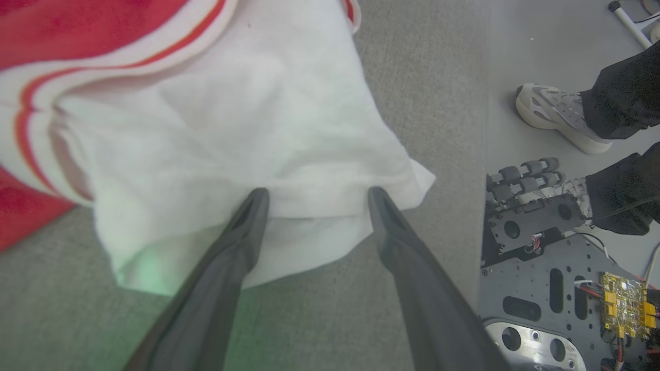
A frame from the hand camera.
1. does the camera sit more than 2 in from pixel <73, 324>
yes
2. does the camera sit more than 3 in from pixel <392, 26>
yes
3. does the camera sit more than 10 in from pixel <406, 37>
no
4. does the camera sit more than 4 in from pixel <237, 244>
no
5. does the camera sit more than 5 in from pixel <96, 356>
no
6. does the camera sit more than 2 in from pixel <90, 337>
yes
